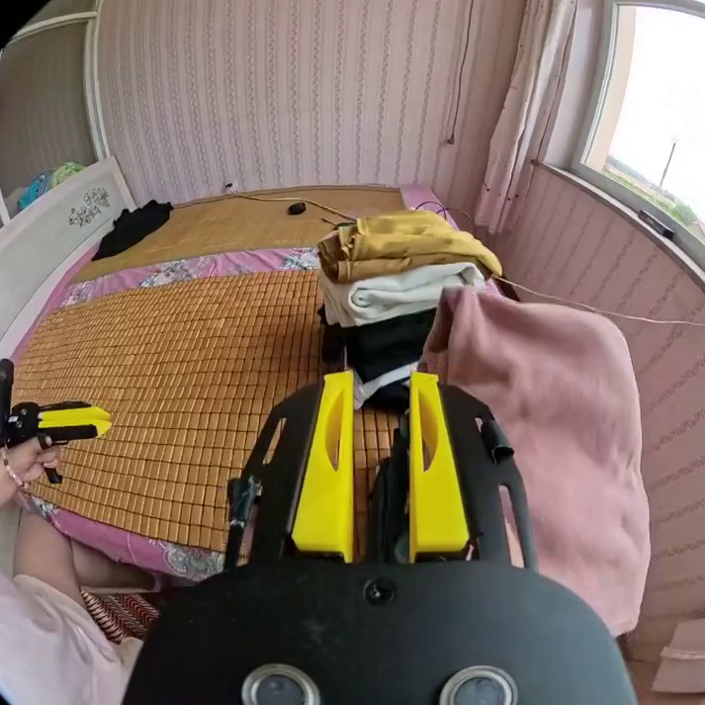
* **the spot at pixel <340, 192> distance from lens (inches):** 53.6
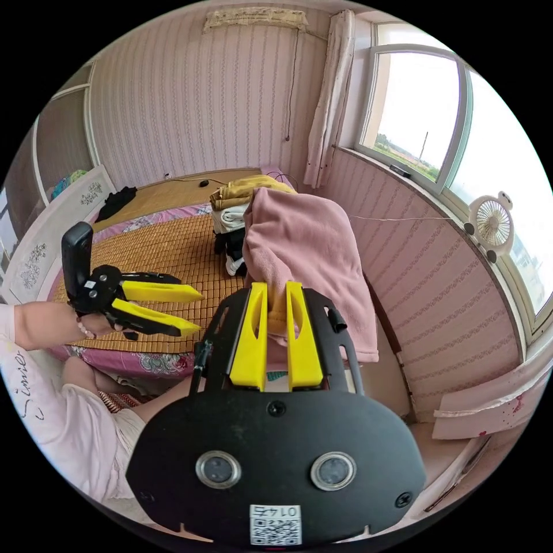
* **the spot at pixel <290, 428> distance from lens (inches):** 1.5
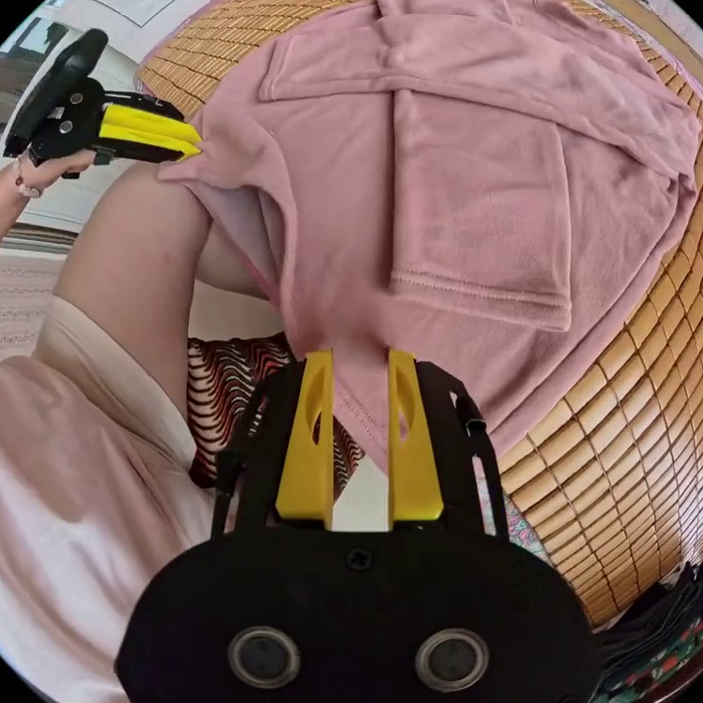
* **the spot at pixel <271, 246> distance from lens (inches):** 6.7
